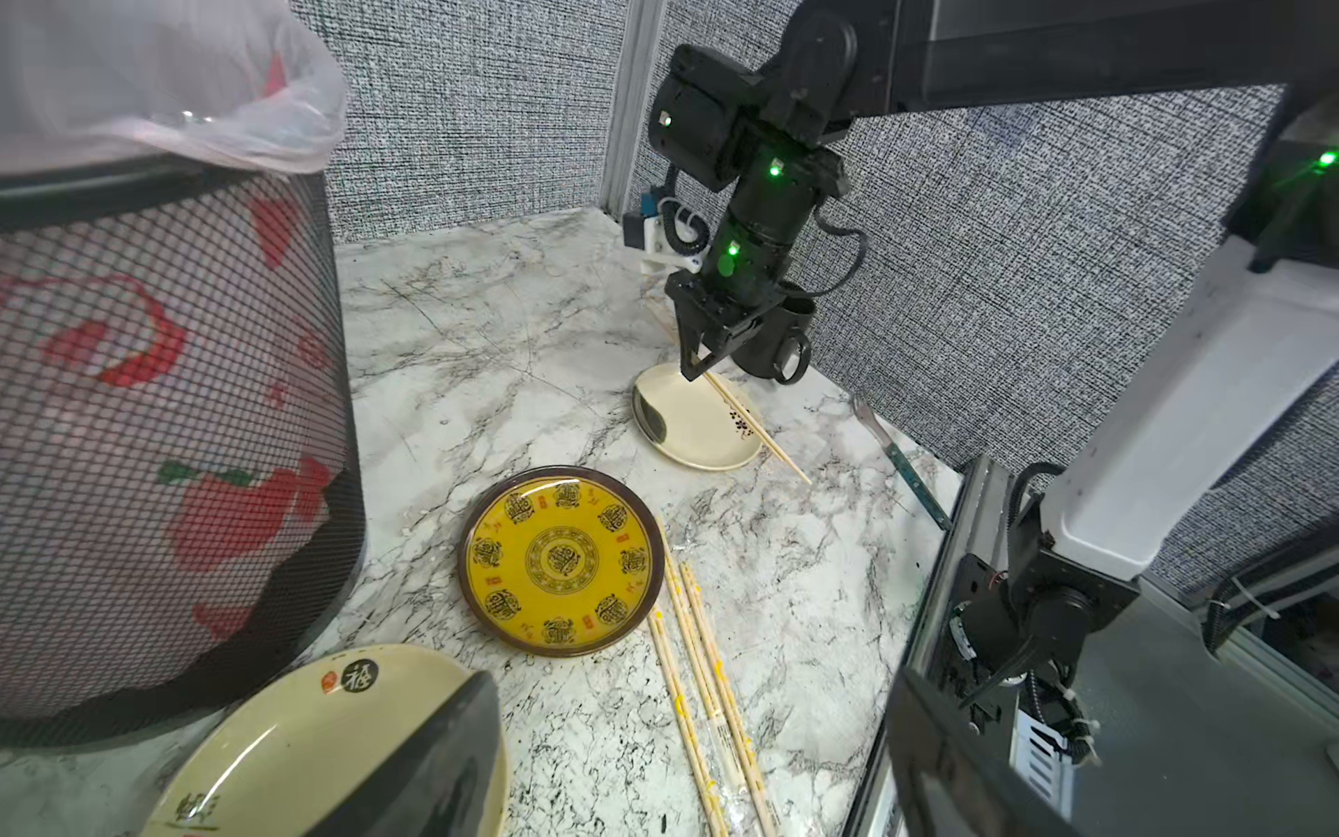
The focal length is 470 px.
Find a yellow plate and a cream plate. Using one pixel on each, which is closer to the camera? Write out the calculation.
Yellow plate: at (560, 562), depth ~ 34.8 cm
Cream plate: at (708, 440), depth ~ 48.7 cm
Compare the depths: 34.8 < 48.7
Answer: yellow plate
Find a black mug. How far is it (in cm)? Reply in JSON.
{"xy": [764, 356], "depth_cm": 58.0}
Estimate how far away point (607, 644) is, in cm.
30.8
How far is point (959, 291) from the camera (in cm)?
59.7
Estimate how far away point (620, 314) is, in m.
0.593
